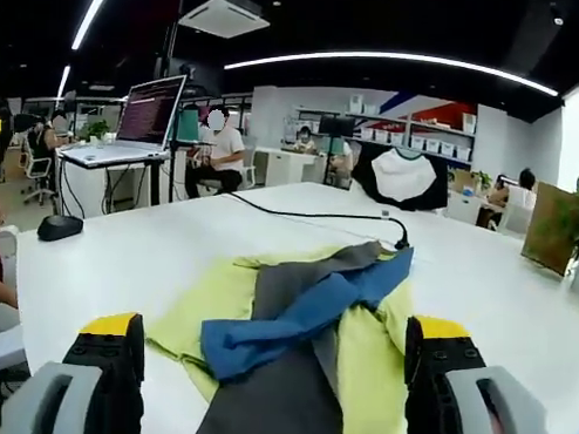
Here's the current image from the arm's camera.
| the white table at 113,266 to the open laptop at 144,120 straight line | 59 centimetres |
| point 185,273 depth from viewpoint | 31 centimetres |
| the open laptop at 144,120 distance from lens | 66 centimetres |
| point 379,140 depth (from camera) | 486 centimetres |
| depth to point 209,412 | 13 centimetres |
